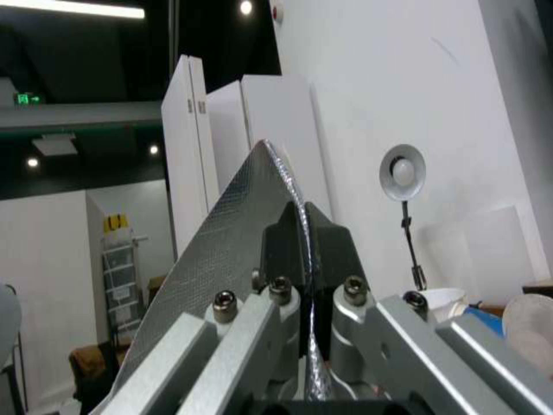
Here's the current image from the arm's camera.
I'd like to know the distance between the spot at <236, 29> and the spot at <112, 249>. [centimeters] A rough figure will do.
approx. 290 centimeters
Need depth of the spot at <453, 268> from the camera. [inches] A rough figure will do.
approx. 38 inches
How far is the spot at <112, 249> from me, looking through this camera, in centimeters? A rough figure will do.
approx. 375 centimeters
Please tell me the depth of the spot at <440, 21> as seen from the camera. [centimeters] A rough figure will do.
approx. 93 centimeters
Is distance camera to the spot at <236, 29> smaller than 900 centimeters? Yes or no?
yes
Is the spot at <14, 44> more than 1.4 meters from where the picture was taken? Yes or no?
yes
